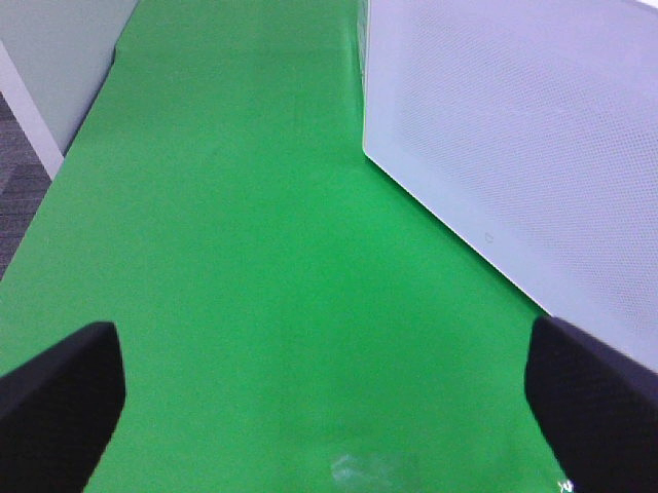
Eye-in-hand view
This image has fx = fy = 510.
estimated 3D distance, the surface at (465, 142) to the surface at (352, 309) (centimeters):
16.7
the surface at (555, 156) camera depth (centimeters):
33.8
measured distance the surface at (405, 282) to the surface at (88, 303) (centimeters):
27.8
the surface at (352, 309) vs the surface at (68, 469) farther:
surface at (352, 309)
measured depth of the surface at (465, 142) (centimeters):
41.1
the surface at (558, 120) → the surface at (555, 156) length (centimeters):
2.6
